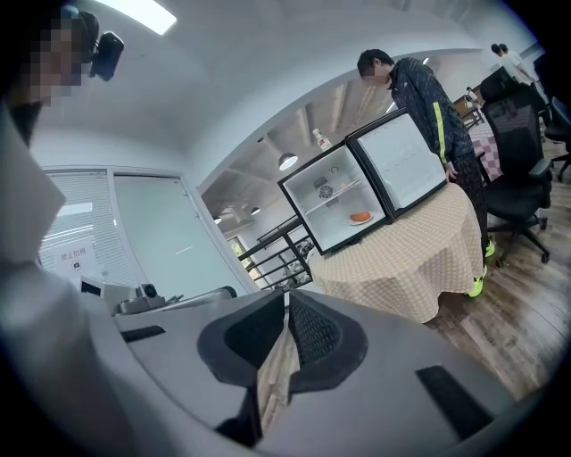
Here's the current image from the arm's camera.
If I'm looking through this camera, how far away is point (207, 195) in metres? Estimated at 3.58 m.
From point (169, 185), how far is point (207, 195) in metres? Somewhere around 2.37 m.
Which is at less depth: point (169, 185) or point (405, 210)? Point (405, 210) is the nearer one.
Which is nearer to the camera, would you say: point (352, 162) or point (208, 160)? Looks like point (352, 162).
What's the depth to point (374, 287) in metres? The depth is 0.40 m.
